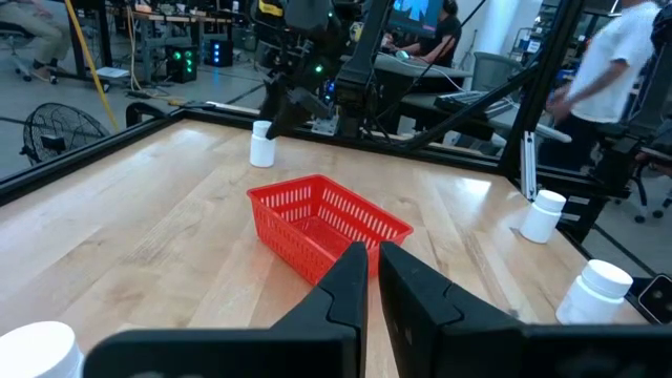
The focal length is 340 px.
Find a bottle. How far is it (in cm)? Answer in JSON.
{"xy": [544, 213], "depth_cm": 48.0}
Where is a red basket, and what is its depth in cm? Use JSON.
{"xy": [313, 216], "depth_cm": 44.8}
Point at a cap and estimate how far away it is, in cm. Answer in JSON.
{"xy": [607, 278], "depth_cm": 30.6}
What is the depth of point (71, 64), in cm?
352.5
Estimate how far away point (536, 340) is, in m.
0.04
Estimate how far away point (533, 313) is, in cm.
35.3
